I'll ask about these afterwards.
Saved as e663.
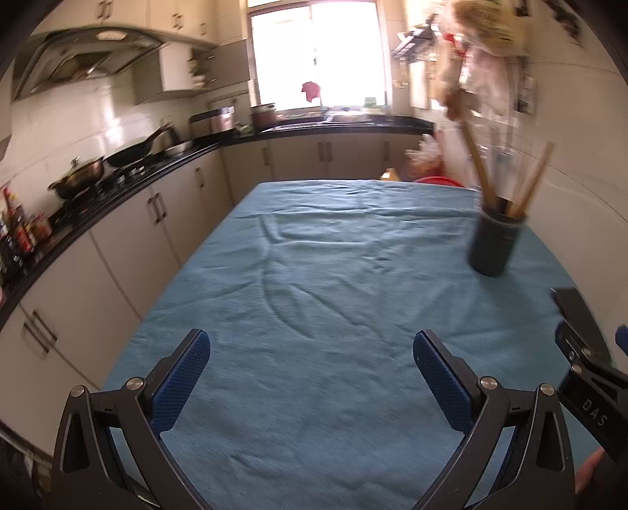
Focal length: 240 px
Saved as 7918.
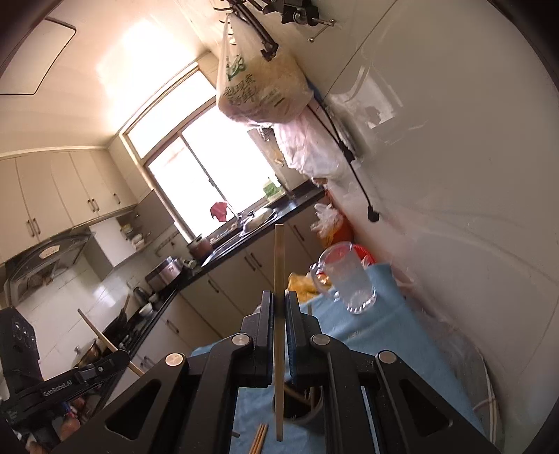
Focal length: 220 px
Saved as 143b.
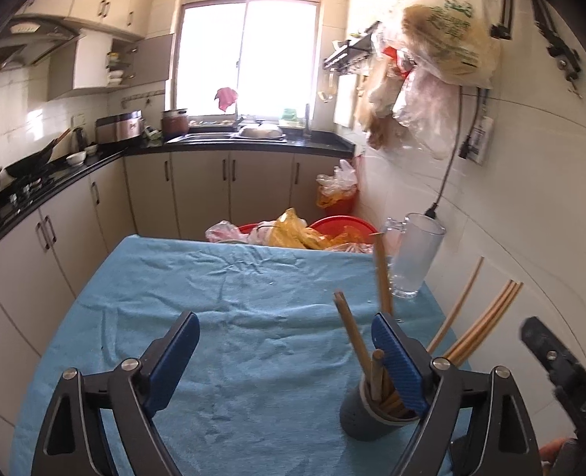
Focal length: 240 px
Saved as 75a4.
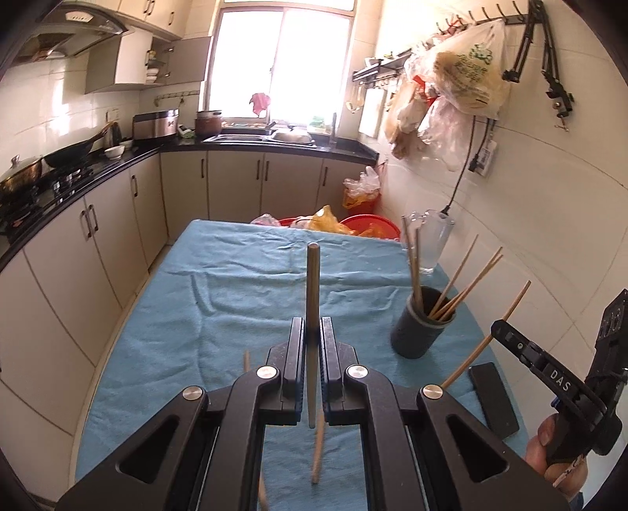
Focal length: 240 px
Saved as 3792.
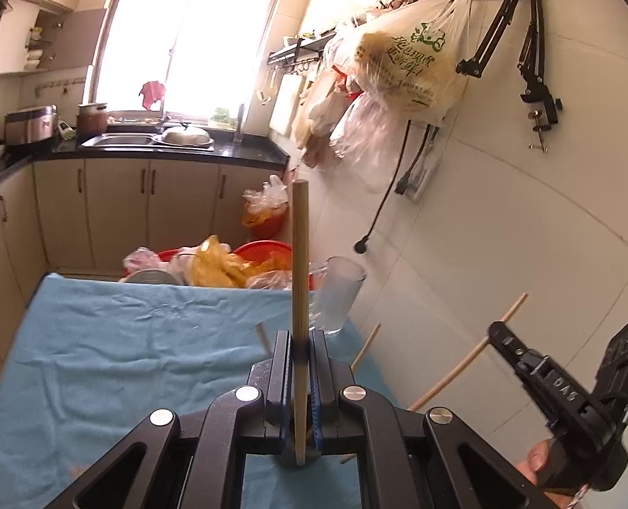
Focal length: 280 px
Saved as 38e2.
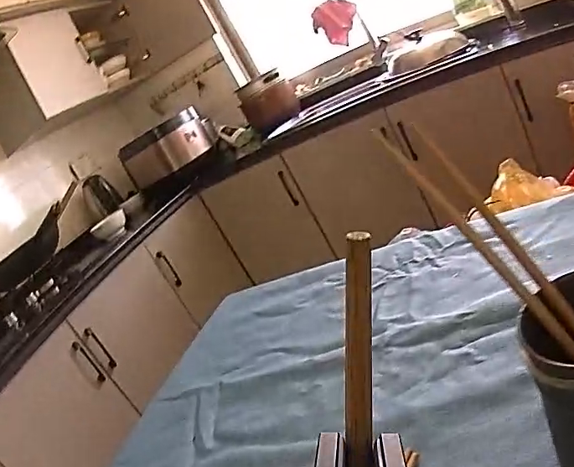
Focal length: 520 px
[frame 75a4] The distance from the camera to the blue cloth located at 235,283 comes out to 44.6 cm.
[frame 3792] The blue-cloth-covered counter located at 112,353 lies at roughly 34.8 cm from the camera.
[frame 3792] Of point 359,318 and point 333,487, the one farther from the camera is point 359,318.
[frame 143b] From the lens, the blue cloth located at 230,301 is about 37.4 cm away.
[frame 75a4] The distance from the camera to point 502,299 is 48.9 cm.
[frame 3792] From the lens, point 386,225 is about 70.4 cm away.
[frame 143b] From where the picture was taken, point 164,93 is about 144.9 cm away.
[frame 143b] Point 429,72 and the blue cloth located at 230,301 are 68.3 cm apart.
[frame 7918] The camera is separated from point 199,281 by 164.2 cm.
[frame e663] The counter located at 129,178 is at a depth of 87.7 cm.
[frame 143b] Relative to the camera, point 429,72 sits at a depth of 41.6 cm.
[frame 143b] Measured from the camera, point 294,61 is 149.3 cm away.
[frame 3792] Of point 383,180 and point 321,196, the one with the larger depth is point 321,196.
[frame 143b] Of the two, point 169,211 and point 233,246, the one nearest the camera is point 233,246.
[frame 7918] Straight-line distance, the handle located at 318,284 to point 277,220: 102.0 cm.
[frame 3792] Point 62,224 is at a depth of 107.0 cm.
